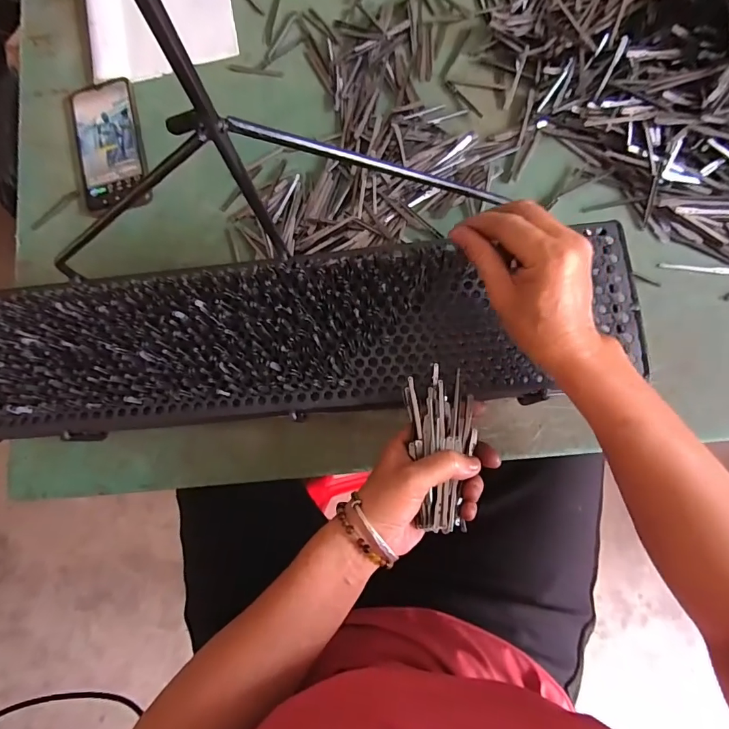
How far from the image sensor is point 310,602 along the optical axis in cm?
30.1

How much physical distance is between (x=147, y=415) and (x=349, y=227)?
27.5 centimetres

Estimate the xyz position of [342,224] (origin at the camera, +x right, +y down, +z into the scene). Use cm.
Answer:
(-2.4, -14.8, 45.6)

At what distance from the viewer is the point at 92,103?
51.1 centimetres

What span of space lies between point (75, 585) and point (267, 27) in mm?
1231

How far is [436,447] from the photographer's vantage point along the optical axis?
327 mm

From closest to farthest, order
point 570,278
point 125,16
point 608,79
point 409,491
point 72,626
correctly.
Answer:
point 570,278, point 409,491, point 608,79, point 125,16, point 72,626

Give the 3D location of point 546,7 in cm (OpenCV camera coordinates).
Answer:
(19.5, -38.4, 47.8)

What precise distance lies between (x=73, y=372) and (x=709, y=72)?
644mm

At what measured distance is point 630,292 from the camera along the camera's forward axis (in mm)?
367

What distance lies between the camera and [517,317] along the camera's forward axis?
0.29 meters

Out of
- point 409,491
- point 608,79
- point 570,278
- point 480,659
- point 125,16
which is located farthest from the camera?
point 125,16

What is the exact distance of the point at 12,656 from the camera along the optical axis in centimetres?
101.3

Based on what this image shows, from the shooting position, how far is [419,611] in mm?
375

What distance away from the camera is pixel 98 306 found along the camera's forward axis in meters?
0.38

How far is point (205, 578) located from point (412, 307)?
15.13 inches

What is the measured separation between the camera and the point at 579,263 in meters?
0.27

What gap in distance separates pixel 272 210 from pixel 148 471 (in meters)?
0.31

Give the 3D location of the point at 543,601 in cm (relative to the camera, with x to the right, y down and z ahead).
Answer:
(17.6, 23.4, 42.0)

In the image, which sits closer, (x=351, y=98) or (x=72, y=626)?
(x=351, y=98)

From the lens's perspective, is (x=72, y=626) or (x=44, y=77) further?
(x=72, y=626)

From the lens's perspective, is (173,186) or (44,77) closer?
(173,186)

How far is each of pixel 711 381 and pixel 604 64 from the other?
33.5 centimetres
